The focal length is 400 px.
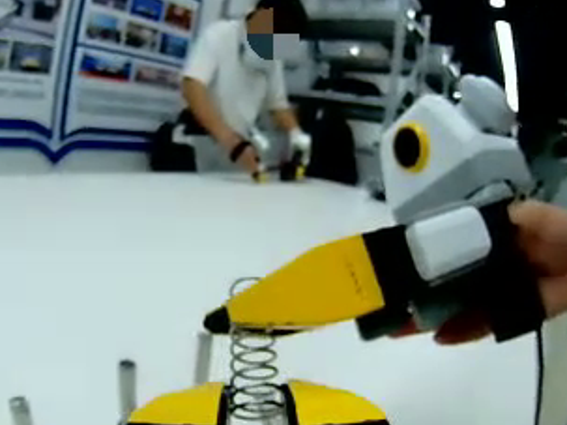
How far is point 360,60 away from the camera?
374.7 cm

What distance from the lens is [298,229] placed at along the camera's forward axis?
88.2 cm

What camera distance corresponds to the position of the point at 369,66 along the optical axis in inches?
148.35

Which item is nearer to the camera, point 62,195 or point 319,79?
point 62,195

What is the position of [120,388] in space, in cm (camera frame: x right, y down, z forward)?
(-9.9, 11.2, 21.6)

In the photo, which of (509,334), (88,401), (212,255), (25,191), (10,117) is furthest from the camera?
(10,117)

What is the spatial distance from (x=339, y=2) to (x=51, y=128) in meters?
2.018

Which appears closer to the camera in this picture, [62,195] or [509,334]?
[509,334]

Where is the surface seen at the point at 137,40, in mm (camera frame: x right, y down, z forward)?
(-938, -1127, 2291)

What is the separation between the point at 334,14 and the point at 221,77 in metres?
1.342

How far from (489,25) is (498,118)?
521.5 cm

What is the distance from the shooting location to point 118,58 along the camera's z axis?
222.3 centimetres

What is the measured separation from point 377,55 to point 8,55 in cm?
325.8

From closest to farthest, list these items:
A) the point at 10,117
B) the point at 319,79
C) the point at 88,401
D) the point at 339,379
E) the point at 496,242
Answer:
1. the point at 496,242
2. the point at 88,401
3. the point at 339,379
4. the point at 10,117
5. the point at 319,79

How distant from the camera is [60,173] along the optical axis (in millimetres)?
2128

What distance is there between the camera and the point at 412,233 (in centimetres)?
13.4

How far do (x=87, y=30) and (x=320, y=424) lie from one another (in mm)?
2496

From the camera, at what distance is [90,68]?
6.845ft

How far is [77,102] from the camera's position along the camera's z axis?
2.086 meters

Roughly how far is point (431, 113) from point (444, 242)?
88 mm

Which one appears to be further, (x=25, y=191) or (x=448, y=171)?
(x=25, y=191)

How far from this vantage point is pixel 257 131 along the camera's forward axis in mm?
1678

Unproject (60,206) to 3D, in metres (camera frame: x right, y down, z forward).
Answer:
(-0.452, -0.008, 0.719)
